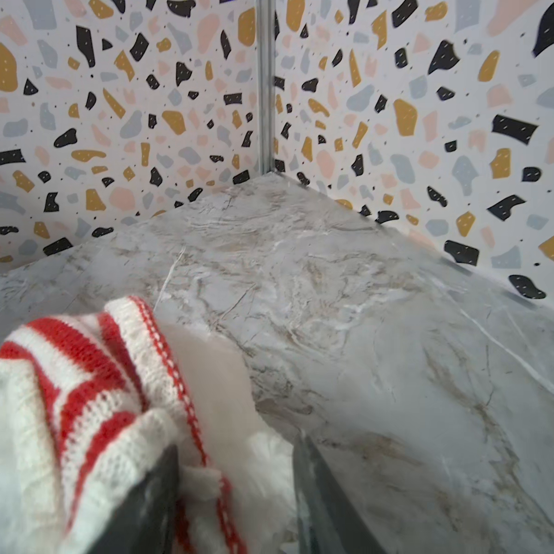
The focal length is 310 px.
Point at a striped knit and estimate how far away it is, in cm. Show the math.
Pixel: (111, 406)
Edges: (20, 473), (196, 419)
Size in pixels = sqrt((196 - 20)^2 + (473 - 419)^2) = 184 px
Physical size: about 5.2 cm
Depth = focal length * physical size / size in pixels = 310 * 5.2 / 184 = 8.8 cm
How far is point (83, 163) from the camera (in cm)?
66.2
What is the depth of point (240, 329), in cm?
46.0
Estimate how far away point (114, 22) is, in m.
0.583
